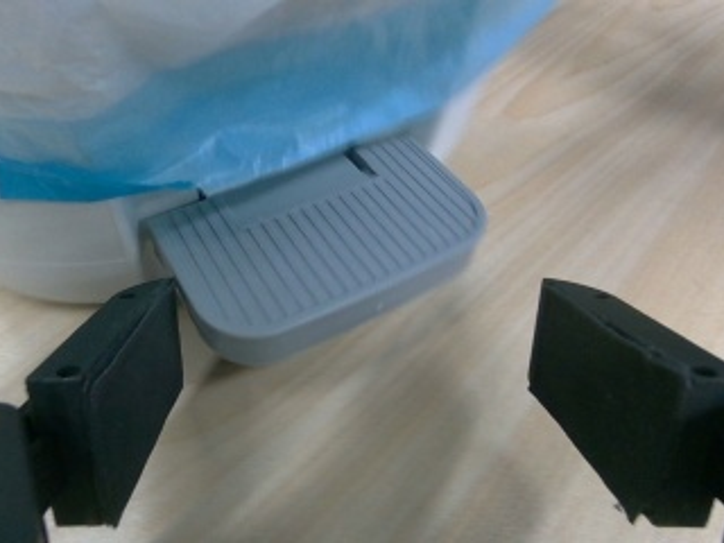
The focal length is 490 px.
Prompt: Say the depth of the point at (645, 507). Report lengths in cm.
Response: 7.1 cm

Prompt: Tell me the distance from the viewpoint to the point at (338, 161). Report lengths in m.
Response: 0.136 m

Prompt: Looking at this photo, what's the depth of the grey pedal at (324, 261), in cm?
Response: 11.6 cm

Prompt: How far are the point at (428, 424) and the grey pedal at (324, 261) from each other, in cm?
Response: 4.5 cm

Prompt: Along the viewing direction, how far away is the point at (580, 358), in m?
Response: 0.083 m

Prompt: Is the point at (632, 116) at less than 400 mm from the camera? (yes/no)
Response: yes

